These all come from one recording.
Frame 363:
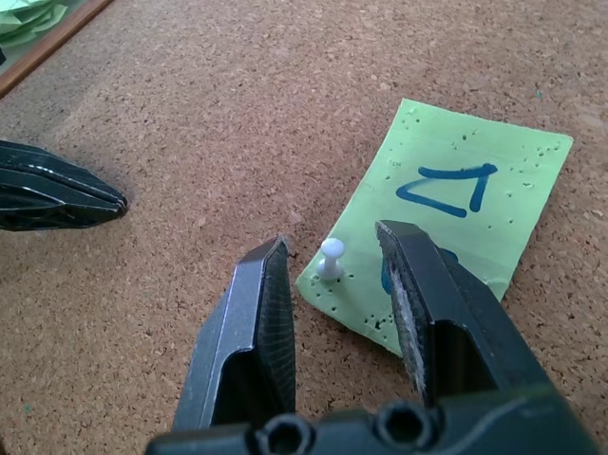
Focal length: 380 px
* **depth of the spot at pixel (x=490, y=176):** 117 mm
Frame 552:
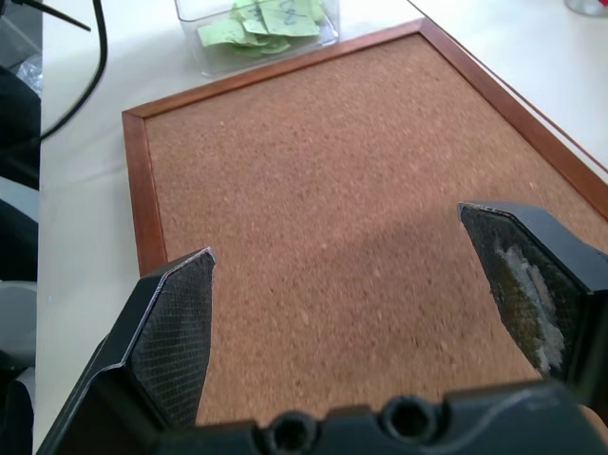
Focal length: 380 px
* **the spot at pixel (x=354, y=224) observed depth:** 240 mm
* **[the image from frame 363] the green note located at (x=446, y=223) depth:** 115 mm
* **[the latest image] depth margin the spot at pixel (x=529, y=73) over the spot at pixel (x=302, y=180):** 49 mm
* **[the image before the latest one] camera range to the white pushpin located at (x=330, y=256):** 107 mm
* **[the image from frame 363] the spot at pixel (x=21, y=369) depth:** 134 mm
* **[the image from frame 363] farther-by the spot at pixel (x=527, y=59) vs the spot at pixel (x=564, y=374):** 42 mm
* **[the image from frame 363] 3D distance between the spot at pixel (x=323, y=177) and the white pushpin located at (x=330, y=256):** 38 mm
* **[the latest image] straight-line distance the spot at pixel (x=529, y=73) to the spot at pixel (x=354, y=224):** 219 mm
